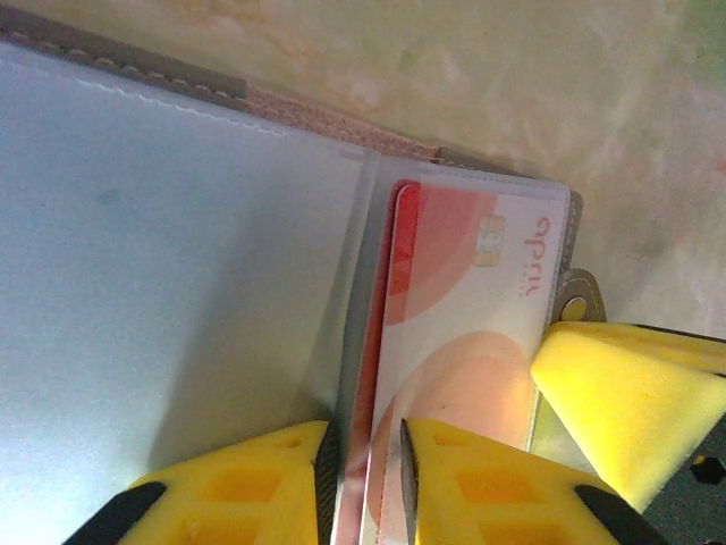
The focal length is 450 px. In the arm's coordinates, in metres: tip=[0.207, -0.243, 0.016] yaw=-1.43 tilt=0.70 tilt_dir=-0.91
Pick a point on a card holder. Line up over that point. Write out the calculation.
Card holder: at (170, 285)
Going straight down, the gripper lands at: (368, 411)
Gap right in the image ≈ -0.038 m
Gap up in the image ≈ 0.032 m
Image right, in the arm's axes = (cos(yaw), sin(yaw)) = (cos(-1.43), sin(-1.43)) = (0.140, -0.990)
Image up, in the arm's axes = (-sin(yaw), cos(yaw)) = (0.990, 0.140)
Move = gap right × image right + gap up × image up = -0.038 × (0.140, -0.990) + 0.032 × (0.990, 0.140) = (0.026, 0.042) m
Goal = tip + move = (0.207, -0.243) + (0.026, 0.042) = (0.233, -0.201) m
Length of the move = √(0.026² + 0.042²) = 0.049 m
Lined up before the move (within 0.02 m)? 0.049 ≥ 0.02, so no
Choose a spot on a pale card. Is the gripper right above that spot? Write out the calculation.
Pale card: at (465, 341)
Going straight down, the gripper lands at: (368, 411)
Gap right in the image ≈ 0.024 m
Gap up in the image ≈ 0.012 m
Image right, in the arm's axes = (cos(yaw), sin(yaw)) = (cos(-1.43), sin(-1.43)) = (0.140, -0.990)
Image up, in the arm's axes = (-sin(yaw), cos(yaw)) = (0.990, 0.140)
Move = gap right × image right + gap up × image up = 0.024 × (0.140, -0.990) + 0.012 × (0.990, 0.140) = (0.015, -0.022) m
Goal = tip + move = (0.207, -0.243) + (0.015, -0.022) = (0.222, -0.265) m
Length of the move = √(0.015² + (-0.022)²) = 0.027 m
Lined up (within 0.02 m)? 0.027 ≥ 0.02, so no
